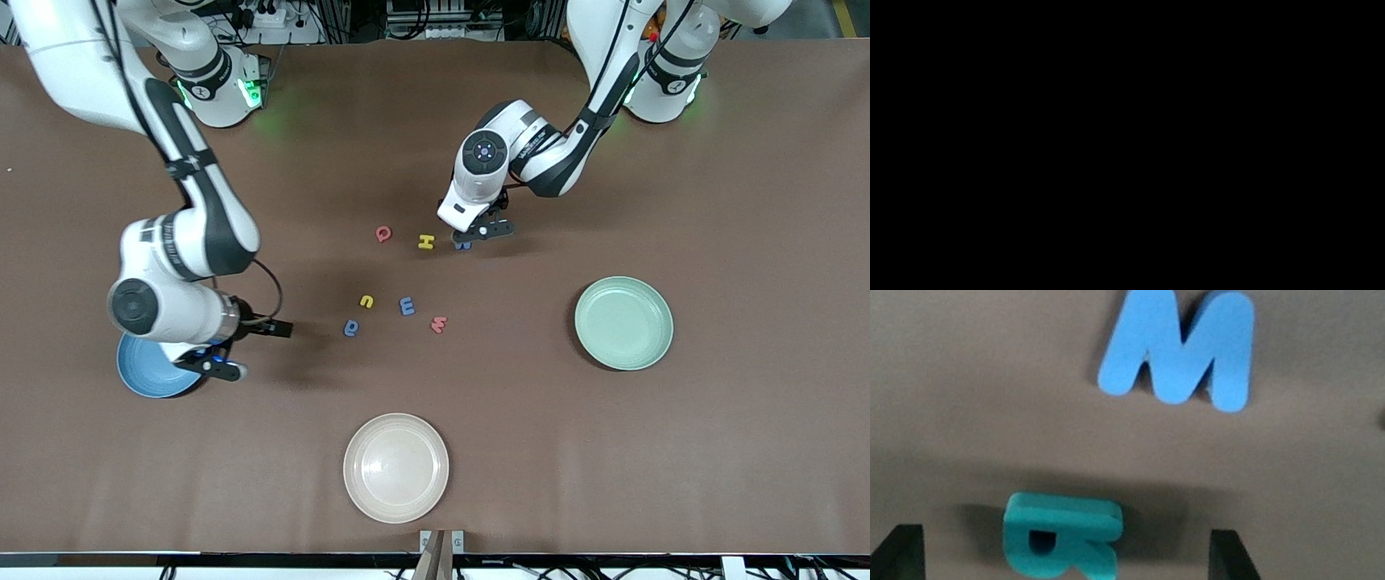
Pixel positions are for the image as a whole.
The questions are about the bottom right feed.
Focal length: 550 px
From the viewpoint of this photo, the teal letter located at x=1060, y=535 is 157mm away.
The width across the teal letter located at x=1060, y=535 works out to 33mm.
